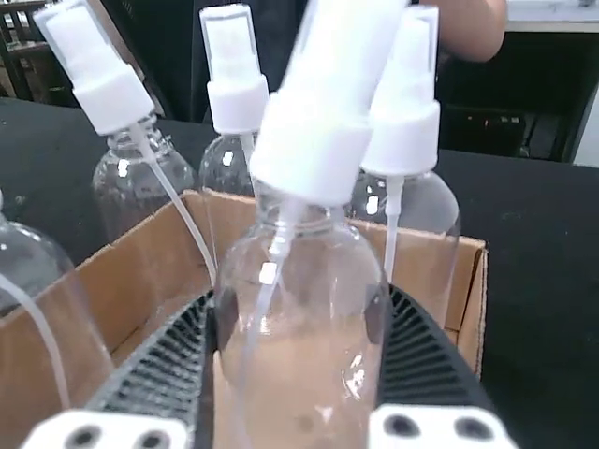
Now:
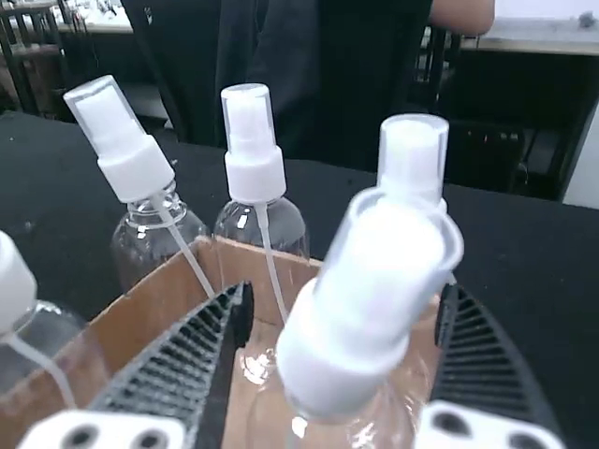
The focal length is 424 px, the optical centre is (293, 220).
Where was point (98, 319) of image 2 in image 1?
[83, 266]
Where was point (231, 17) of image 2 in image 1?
out of view
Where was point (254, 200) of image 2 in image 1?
[239, 130]
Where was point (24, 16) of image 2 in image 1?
[19, 14]
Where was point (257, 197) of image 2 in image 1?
[242, 127]
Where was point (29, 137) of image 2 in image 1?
[22, 121]
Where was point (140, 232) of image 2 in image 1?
[122, 169]
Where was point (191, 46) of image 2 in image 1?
[183, 24]
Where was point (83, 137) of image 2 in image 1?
[77, 118]
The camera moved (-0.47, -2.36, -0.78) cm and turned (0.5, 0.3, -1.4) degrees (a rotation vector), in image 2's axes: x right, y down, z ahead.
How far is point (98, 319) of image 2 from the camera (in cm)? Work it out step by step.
In image 1: (83, 266)
Lens distortion: small
Without the rotation = (83, 266) rotated by (-0.5, -0.3, 1.4) degrees = (79, 265)
Disparity in y = 265 - 319 = -54 px
Pixels from centre = 265 - 220 = 45 px
Depth = (focal length * move down - pixels from centre * move ahead) / disparity = (424 * (-2.36) - 45 * (-0.78)) / (-54) = (-1000.64 - (-35.1)) / (-54) = -965.54 / (-54) = 17.9 cm
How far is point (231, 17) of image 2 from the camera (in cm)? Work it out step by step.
In image 1: out of view, so can't triangulate
Estimated depth ~ 52.6 cm
